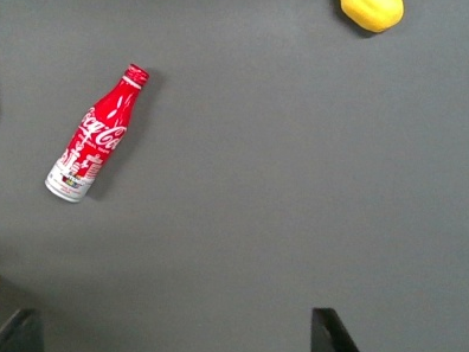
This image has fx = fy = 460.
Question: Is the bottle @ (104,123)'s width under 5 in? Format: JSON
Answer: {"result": true}

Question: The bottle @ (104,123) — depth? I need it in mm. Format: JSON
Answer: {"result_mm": 557}

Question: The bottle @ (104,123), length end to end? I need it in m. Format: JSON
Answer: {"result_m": 0.194}

